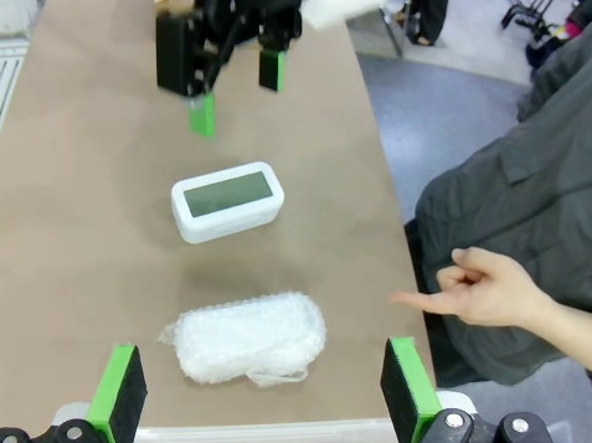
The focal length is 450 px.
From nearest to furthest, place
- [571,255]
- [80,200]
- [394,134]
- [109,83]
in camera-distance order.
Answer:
[571,255]
[80,200]
[109,83]
[394,134]

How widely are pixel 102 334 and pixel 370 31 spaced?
7.582 ft

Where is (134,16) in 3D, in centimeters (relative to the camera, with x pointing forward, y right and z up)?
(73.5, -29.0, 37.9)

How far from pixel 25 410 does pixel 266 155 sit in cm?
47.0

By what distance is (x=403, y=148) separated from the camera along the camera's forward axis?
6.491 feet

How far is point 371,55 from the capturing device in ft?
7.365

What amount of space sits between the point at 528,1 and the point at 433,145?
2.159m

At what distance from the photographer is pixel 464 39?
258.7 cm

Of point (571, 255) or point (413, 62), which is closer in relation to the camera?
point (571, 255)

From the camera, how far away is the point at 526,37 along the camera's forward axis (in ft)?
9.437

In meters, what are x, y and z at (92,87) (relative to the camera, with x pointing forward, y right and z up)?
(0.639, -0.317, 0.213)

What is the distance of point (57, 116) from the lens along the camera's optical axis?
59.9 centimetres

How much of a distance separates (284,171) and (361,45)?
1.871 m

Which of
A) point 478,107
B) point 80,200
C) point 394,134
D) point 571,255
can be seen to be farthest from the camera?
point 478,107

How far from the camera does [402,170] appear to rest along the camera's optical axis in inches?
75.45

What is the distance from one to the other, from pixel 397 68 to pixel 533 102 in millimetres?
1755

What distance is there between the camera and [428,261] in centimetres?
77.6

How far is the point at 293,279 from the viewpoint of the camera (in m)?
0.573

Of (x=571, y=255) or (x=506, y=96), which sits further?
(x=506, y=96)

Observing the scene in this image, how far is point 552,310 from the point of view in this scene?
441 millimetres

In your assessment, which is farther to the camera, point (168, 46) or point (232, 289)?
point (232, 289)

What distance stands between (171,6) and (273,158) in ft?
0.999

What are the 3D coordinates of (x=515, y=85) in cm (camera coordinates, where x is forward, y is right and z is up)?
(249.7, 137.8, 84.0)
